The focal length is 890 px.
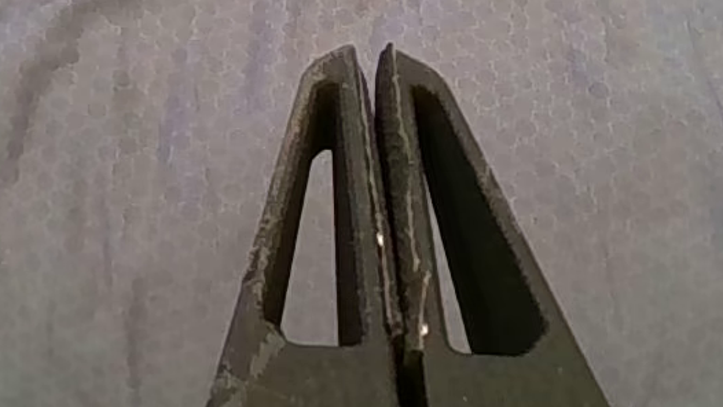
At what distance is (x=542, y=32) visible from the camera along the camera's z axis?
0.29 meters

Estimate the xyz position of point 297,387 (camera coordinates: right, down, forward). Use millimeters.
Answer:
(-6, 16, 82)

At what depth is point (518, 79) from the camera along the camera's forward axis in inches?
11.04

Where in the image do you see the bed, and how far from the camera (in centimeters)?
(643, 24), 29.7 centimeters

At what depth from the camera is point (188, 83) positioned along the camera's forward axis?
269mm

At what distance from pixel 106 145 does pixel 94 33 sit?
44 mm

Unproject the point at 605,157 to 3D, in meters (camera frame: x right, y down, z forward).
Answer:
(0.074, -0.015, 0.276)

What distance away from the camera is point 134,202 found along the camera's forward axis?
0.826ft

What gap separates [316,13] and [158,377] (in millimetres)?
127

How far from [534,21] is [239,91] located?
102 millimetres

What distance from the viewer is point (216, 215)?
256mm

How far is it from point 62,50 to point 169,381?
0.364 feet

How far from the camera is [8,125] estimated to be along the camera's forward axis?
257 mm

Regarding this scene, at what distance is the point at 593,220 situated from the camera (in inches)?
10.69

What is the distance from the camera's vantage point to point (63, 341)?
242 millimetres
